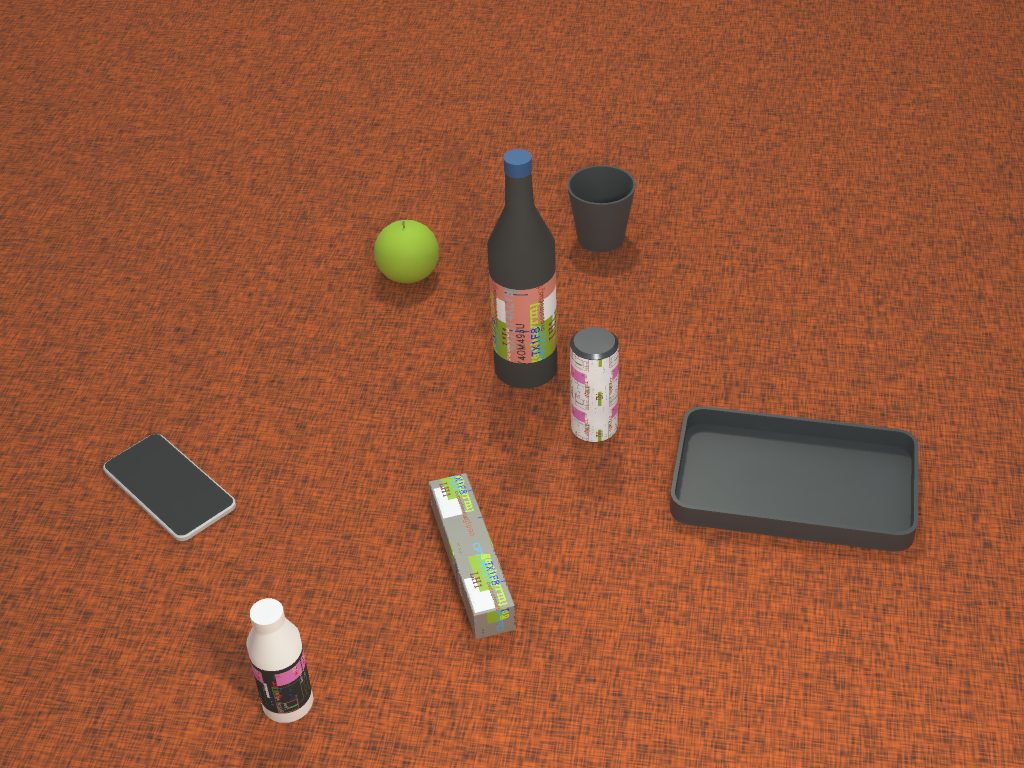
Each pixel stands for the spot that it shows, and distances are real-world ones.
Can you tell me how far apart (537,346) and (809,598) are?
0.430 meters

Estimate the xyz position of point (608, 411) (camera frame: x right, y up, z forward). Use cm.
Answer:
(10.8, -3.1, 161.5)

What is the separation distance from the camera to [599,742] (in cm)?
135.7

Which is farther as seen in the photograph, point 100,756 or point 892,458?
point 892,458

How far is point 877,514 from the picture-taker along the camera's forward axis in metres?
1.548

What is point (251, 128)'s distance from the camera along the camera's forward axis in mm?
2158

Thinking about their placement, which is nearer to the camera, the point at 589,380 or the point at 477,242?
the point at 589,380

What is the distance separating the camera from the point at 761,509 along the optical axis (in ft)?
5.116

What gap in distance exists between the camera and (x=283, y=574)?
152.1 cm

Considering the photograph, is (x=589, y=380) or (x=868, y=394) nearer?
(x=589, y=380)

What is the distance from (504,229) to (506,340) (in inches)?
5.84

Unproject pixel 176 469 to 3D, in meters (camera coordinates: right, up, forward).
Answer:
(-0.377, -0.096, 1.628)

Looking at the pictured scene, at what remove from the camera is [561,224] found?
6.411 ft

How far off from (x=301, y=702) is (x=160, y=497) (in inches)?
13.39

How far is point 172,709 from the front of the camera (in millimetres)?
1401

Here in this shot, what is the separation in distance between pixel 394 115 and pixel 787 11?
68.3 centimetres

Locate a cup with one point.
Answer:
(601, 206)

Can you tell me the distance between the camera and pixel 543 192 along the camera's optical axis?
2010 millimetres
